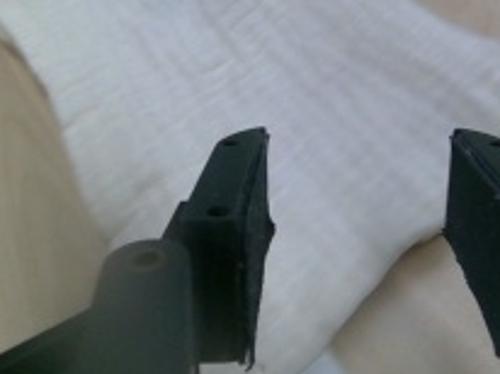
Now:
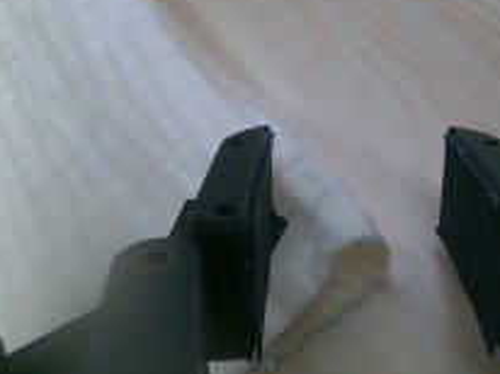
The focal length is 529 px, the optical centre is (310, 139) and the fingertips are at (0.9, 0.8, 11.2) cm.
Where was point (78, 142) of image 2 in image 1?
[341, 57]
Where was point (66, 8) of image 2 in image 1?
out of view
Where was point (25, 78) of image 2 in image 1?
[293, 27]
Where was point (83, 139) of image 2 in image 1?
[345, 54]
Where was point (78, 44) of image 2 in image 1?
[336, 0]
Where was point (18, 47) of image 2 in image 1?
[283, 9]
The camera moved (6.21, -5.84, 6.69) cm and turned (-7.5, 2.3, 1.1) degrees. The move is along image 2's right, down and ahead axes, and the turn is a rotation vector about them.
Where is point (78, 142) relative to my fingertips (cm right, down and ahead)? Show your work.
Match in image 1: (341, 57)
Lens distortion: small
With the camera's turn undone = (341, 57) rotated by (7.5, -2.3, -1.1) degrees = (318, -16)
Parallax in x = 318 - 78 = 240 px
Pixels from centre = 318 - 310 = 8 px
Depth = (focal length × move right - pixels from centre × move ahead) / parallax = (529 × 6.21 - 8 × 6.69) / 240 = (3285.09 - 53.52) / 240 = 3231.57 / 240 = 13.5 cm
Right of the camera = (x - centre x) × depth / focal length = (78 - 310) × 13.5 / 529 = -5.9 cm
Down from the camera = (y - centre y) × depth / focal length = (142 - 139) × 13.5 / 529 = 0.1 cm
From the fingertips = (right, down, depth) - fingertips = (-5.9, 0.1, 13.5) - (0.9, 0.8, 11.2) = (-6.8, -0.7, 2.3) cm
Between the fingers? no
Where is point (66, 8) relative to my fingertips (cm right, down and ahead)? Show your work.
Match in image 1: out of view, so can't triangulate
Depth ≈ 14.4 cm
Right of the camera = (x - centre x) × depth / focal length = (66 - 310) × 14.4 / 529 = -6.6 cm
Down from the camera = (y - centre y) × depth / focal length = (8 - 139) × 14.4 / 529 = -3.6 cm
From the fingertips = (right, down, depth) - fingertips = (-6.6, -3.6, 14.4) - (0.9, 0.8, 11.2) = (-7.5, -4.4, 3.2) cm
Between the fingers? no
